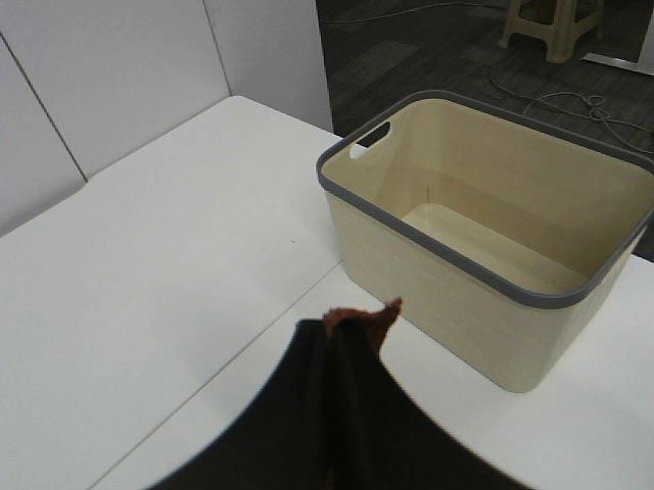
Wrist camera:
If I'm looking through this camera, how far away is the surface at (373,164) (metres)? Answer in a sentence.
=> The surface at (373,164) is at a depth of 0.751 metres.
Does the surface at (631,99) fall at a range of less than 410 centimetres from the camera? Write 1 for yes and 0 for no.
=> 1
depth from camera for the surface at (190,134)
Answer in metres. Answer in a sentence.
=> The surface at (190,134) lies at roughly 1.155 metres from the camera.
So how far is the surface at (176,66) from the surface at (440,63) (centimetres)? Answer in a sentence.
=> The straight-line distance between the surface at (176,66) and the surface at (440,63) is 195.0 centimetres.
